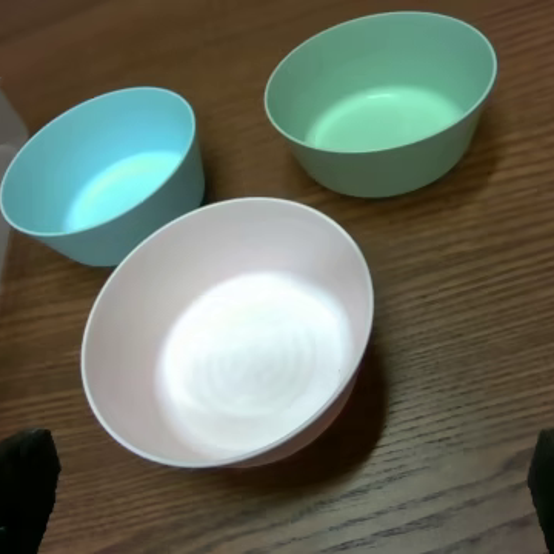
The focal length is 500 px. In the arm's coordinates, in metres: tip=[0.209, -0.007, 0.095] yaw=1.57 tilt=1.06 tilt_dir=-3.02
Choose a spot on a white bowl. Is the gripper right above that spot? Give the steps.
White bowl: pixel (230, 333)
Going straight down, the gripper lands at: (353, 539)
Gap right in the picture ≈ -0.052 m
Gap up in the picture ≈ 0.090 m
Picture right, in the arm's axes = (cos(yaw), sin(yaw)) = (cos(1.57), sin(1.57)) = (0.001, 1.000)
Picture up, in the arm's axes = (-sin(yaw), cos(yaw)) = (-1.000, 0.001)
Move = gap right × picture right + gap up × picture up = -0.052 × (0.001, 1.000) + 0.090 × (-1.000, 0.001) = (-0.090, -0.052) m
Target = tip + move = (0.209, -0.007) + (-0.090, -0.052) = (0.119, -0.059) m
Distance to move = √((-0.090)² + (-0.052)²) = 0.104 m
Lined up (within 0.02 m)? 0.104 ≥ 0.02, so no
